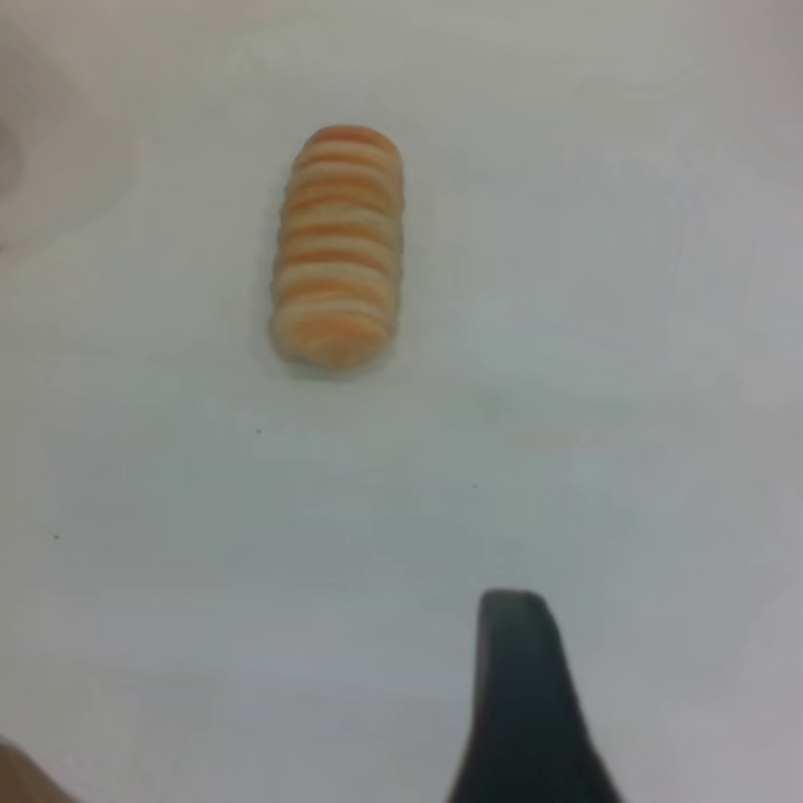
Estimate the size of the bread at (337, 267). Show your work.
Actual span ≈ 13.4 cm
Opposite edges: (329, 371), (349, 126)
Apparent span = sqrt((349 - 329)^2 + (371 - 126)^2) = 246 px
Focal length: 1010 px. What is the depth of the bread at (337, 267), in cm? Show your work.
Depth = focal length * actual span / apparent span = 1010 * 13.4 / 246 = 55.0 cm
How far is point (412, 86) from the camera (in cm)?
62.3
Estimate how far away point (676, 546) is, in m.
0.466
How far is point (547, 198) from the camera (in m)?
0.577
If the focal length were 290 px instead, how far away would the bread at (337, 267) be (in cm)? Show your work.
Depth = focal length * actual span / apparent span = 290 * 13.4 / 246 = 15.8 cm
